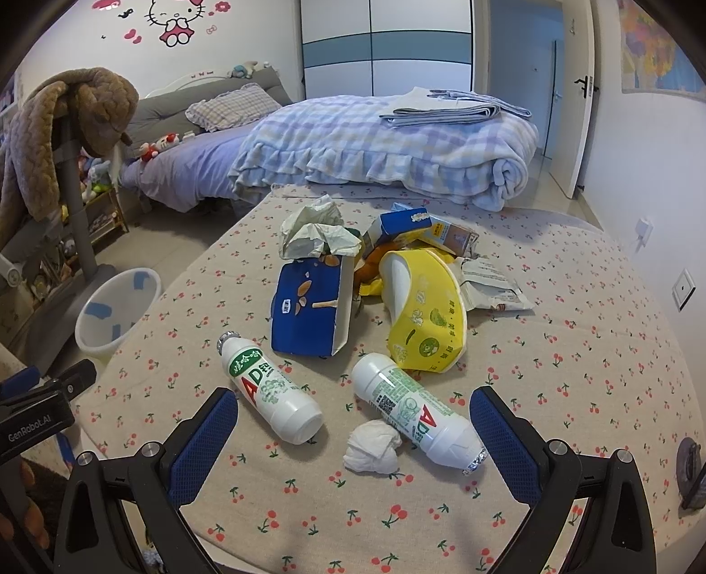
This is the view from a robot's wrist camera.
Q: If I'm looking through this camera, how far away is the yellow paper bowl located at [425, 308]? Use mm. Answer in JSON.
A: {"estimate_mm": 211}
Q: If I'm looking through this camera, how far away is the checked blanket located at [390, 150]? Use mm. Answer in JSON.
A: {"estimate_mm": 448}
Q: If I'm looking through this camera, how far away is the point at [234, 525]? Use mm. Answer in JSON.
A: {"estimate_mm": 128}
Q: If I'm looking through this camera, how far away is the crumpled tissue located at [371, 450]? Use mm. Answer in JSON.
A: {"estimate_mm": 161}
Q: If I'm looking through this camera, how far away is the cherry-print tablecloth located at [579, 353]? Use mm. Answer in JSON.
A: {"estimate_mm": 225}
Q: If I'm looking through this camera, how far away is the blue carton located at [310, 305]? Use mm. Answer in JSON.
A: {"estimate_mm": 247}
